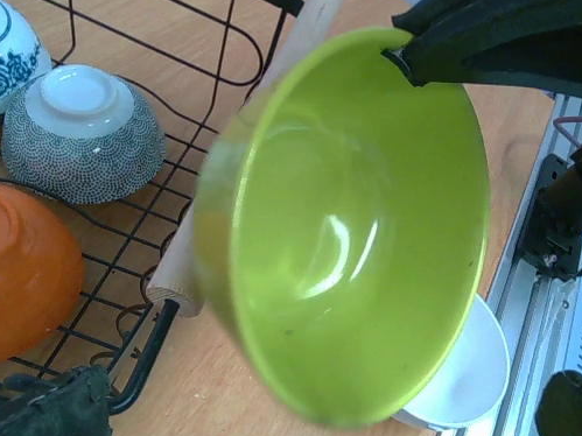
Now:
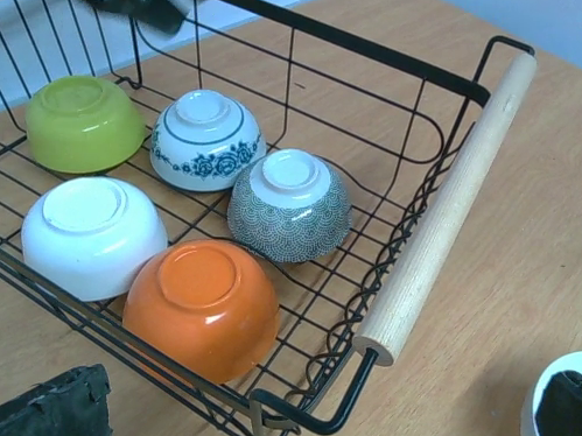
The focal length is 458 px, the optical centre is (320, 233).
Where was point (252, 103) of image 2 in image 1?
[28, 6]
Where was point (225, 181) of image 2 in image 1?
out of view
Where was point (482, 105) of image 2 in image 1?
[296, 15]
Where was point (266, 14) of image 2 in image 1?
out of view
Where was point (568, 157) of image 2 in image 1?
hidden
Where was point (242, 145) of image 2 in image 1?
[13, 57]
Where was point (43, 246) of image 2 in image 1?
out of view
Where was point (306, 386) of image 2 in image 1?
[120, 343]
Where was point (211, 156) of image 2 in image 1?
out of view
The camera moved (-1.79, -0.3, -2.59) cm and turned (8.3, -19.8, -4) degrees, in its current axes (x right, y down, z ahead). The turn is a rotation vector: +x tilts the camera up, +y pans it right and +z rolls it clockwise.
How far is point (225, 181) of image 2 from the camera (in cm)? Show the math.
In image 1: out of view, so can't triangulate
Depth: about 44.3 cm
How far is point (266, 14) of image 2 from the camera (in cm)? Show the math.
In image 1: out of view, so can't triangulate
Depth: about 42.4 cm
